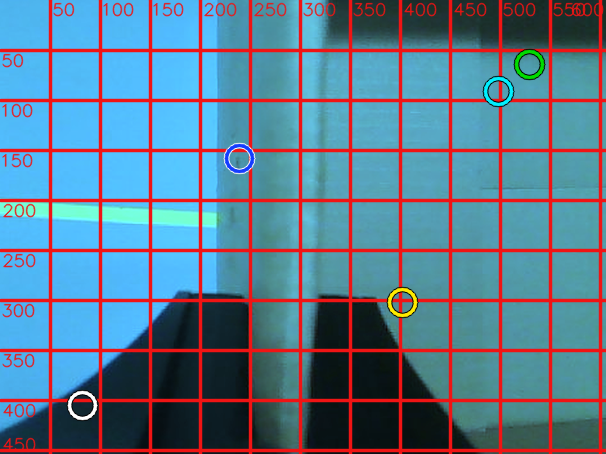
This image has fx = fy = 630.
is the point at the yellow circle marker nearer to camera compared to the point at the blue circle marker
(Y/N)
N
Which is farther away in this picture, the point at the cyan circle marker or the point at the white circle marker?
point at the cyan circle marker
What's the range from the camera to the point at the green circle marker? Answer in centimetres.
33.5
